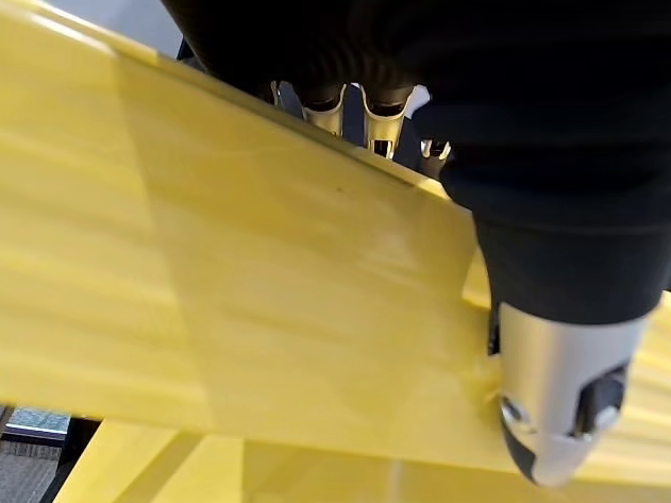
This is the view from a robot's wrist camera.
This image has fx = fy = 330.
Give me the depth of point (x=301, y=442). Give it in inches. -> 3.5 inches.
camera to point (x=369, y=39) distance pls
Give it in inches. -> 2.5 inches.
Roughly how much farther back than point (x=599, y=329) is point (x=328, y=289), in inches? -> 0.9 inches.
